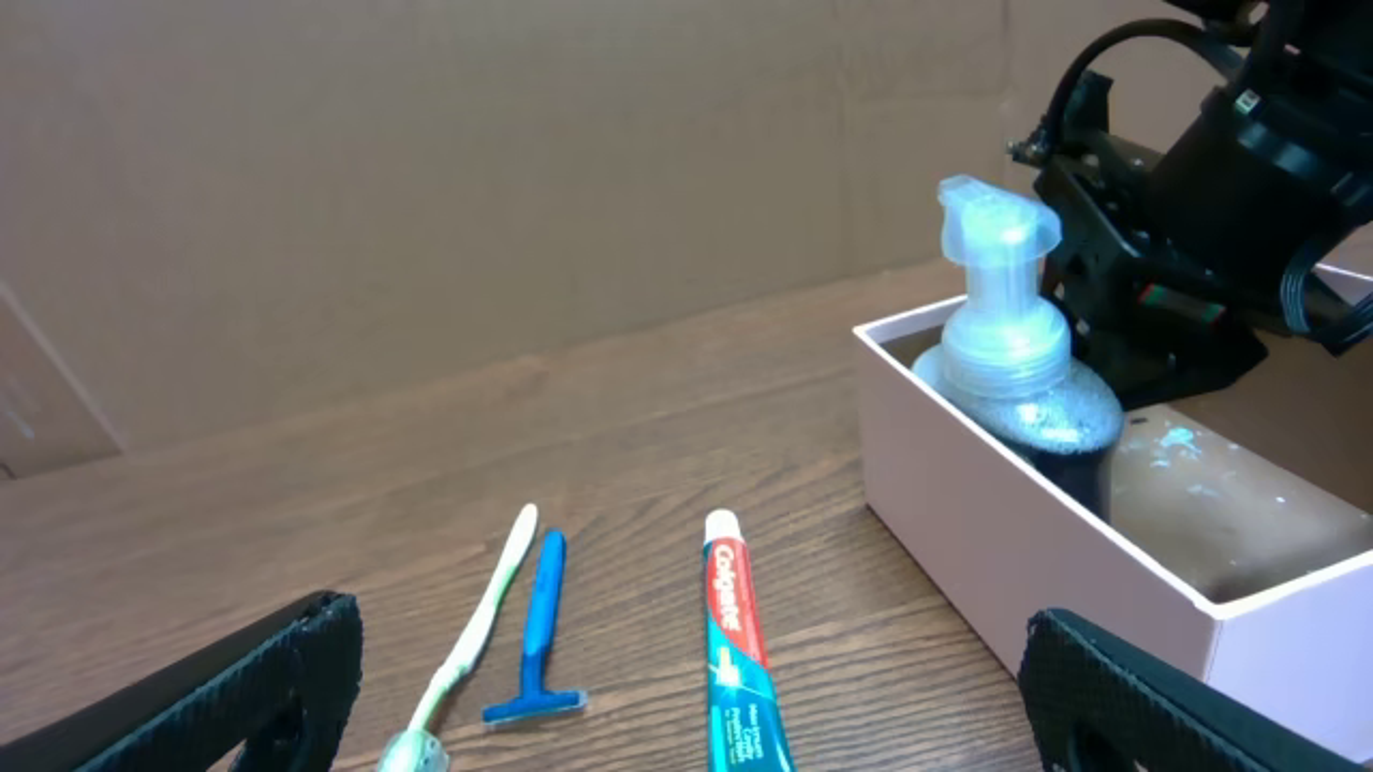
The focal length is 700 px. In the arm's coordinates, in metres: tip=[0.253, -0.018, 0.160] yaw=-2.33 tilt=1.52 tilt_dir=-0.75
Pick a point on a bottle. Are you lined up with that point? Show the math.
Bottle: pixel (998, 367)
Where the gripper would land, going straight down: below the picture
Error right in the picture ≈ 0.106 m
Error up in the picture ≈ 0.161 m
Picture right, in the arm's axes = (cos(yaw), sin(yaw)) = (cos(-2.33), sin(-2.33)) = (-0.688, -0.725)
Picture up, in the arm's axes = (-sin(yaw), cos(yaw)) = (0.725, -0.688)
Move = error right × picture right + error up × picture up = 0.106 × (-0.688, -0.725) + 0.161 × (0.725, -0.688) = (0.044, -0.188) m
New position = tip + move = (0.253, -0.018) + (0.044, -0.188) = (0.297, -0.206) m
Distance to move = √(0.044² + (-0.188)²) = 0.193 m
Lined up (within 0.02 m)? 0.193 ≥ 0.02, so no
